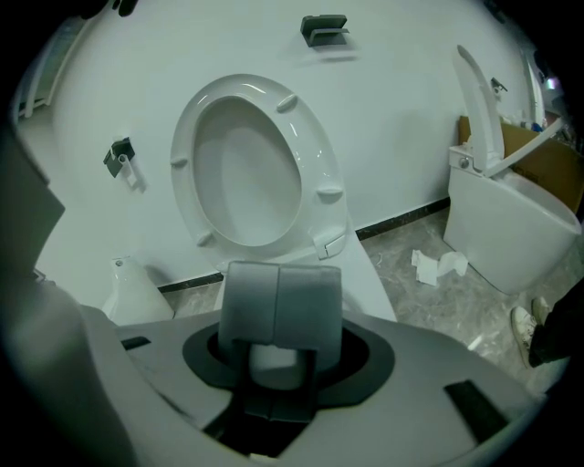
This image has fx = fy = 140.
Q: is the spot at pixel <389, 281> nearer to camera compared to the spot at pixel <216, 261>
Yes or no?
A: no
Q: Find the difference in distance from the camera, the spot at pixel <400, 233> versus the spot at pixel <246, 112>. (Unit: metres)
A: Taking the spot at pixel <246, 112> as the reference, the spot at pixel <400, 233> is farther away by 0.506 m.
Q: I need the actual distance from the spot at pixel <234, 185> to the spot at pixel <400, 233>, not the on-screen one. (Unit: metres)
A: From the spot at pixel <234, 185> to the spot at pixel <400, 233> it is 0.915 m.
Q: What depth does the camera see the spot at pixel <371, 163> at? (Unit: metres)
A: The spot at pixel <371, 163> has a depth from the camera of 0.554 m.
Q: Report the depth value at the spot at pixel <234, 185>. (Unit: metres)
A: The distance between the lens and the spot at pixel <234, 185> is 0.295 m.
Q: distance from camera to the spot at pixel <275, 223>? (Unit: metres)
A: The distance between the lens and the spot at pixel <275, 223> is 0.311 m.
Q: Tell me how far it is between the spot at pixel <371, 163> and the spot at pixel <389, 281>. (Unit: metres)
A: The spot at pixel <371, 163> and the spot at pixel <389, 281> are 0.558 m apart.
